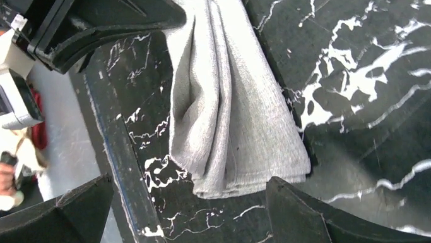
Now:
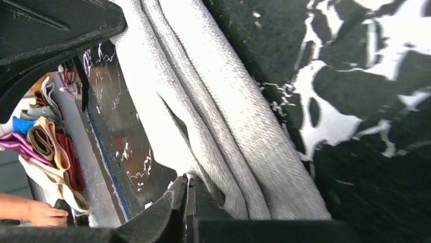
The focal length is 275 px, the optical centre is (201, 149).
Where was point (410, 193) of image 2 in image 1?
[347, 148]
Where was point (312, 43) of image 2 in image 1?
[317, 74]
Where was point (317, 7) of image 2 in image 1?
[323, 58]
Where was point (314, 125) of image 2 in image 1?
[309, 114]
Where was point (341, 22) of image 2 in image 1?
[333, 69]
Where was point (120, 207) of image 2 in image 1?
[109, 164]
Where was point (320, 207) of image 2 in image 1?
[304, 155]
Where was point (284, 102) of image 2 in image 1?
[294, 100]
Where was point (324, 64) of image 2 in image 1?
[321, 85]
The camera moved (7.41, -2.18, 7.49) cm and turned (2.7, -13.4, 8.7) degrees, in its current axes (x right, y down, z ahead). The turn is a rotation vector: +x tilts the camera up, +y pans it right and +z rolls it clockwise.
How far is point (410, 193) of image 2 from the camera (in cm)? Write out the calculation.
Same point in image 1: (347, 148)
Lens distortion: small
With the camera's turn undone = (347, 148) rotated by (-2.7, 13.4, -8.7) degrees = (441, 131)
Parallax in y = 131 − 193 = -62 px
Pixels from centre = 131 − 149 = -18 px
Depth = (focal length × move down − pixels from centre × move ahead) / parallax = (275 × (-2.18) − (-18) × 7.49) / (-62) = (-599.5 − (-134.82)) / (-62) = -464.68 / (-62) = 7.5 cm
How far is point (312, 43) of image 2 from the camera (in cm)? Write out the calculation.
Same point in image 1: (317, 74)
Lens distortion: small
With the camera's turn undone = (317, 74) rotated by (-2.7, 13.4, -8.7) degrees = (386, 55)
Parallax in x = 386 − 312 = 74 px
Pixels from centre = 386 − 201 = 185 px
Depth = (focal length × move right − pixels from centre × move ahead) / parallax = (275 × 7.41 − 185 × 7.49) / 74 = (2037.75 − 1385.65) / 74 = 652.1 / 74 = 8.8 cm
